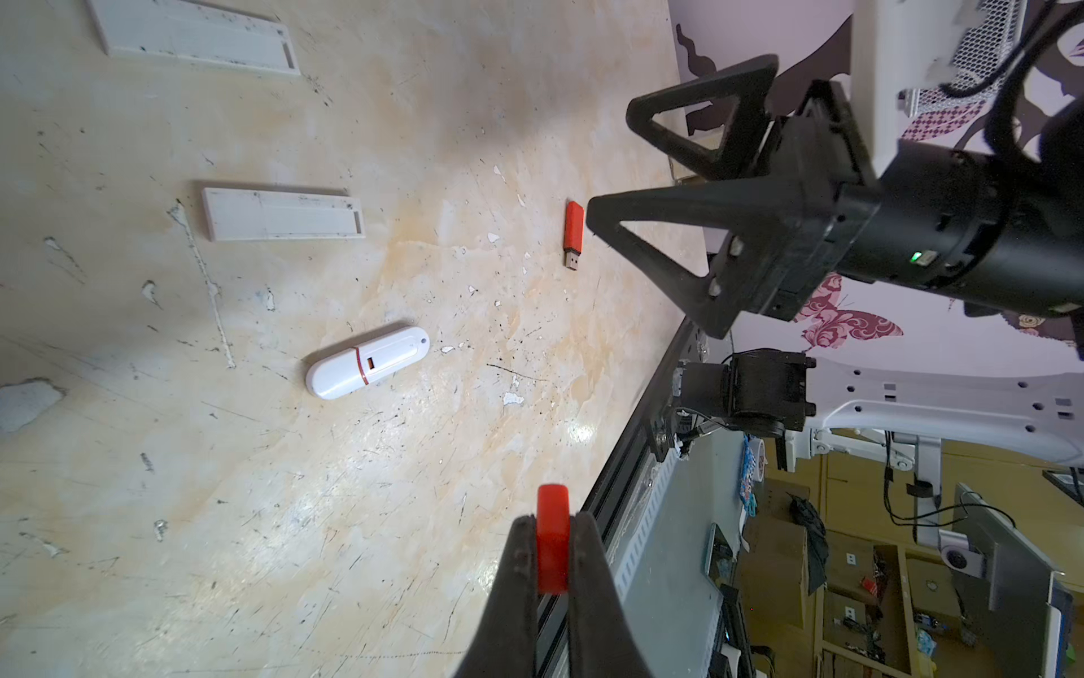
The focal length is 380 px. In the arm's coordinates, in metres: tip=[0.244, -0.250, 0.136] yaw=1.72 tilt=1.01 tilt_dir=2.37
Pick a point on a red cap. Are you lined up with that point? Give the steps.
Red cap: at (551, 504)
Where the gripper would land, going straight down: (331, 458)
Gap right in the image ≈ 0.001 m
Gap up in the image ≈ 0.008 m, after correcting for the viewing angle (in raw pixels, the point is below the landing spot)
Image right, in the arm's axes = (cos(yaw), sin(yaw)) = (cos(1.72), sin(1.72)) = (-0.149, 0.989)
Image up, in the arm's axes = (-sin(yaw), cos(yaw)) = (-0.989, -0.149)
Move = gap right × image right + gap up × image up = 0.001 × (-0.149, 0.989) + 0.008 × (-0.989, -0.149) = (-0.008, 0.000) m
Goal = tip + move = (0.244, -0.250) + (-0.008, 0.000) = (0.236, -0.250) m
Length of the move = √((-0.008)² + 0.000²) = 0.008 m
Lined up (within 0.02 m)? 0.008 < 0.02, so yes
